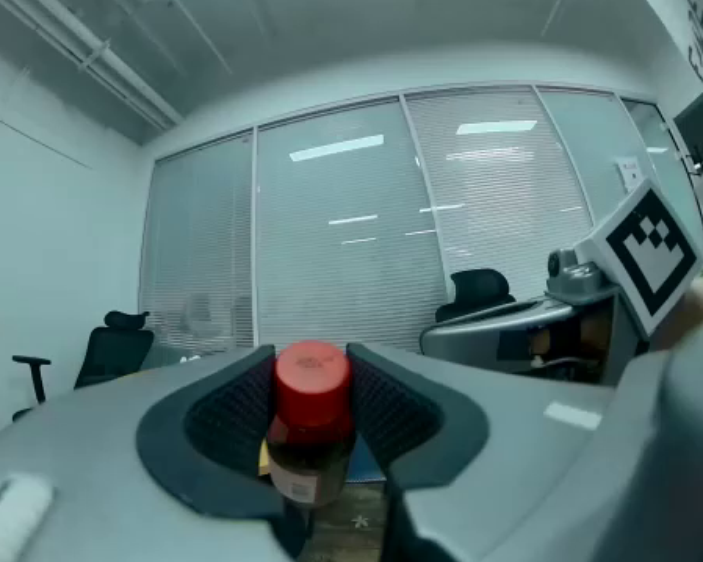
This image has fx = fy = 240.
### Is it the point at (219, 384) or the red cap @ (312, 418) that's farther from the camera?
The red cap @ (312, 418).

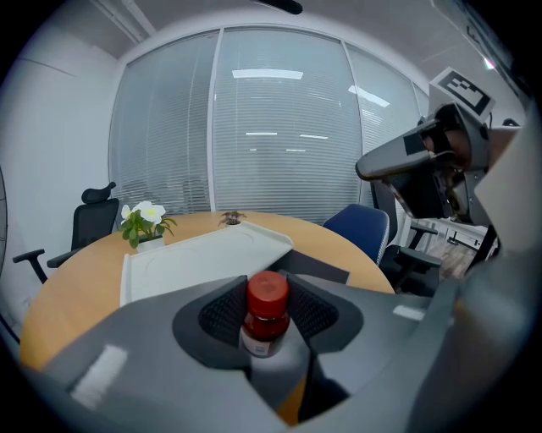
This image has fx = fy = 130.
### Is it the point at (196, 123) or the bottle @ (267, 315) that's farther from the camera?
The point at (196, 123).

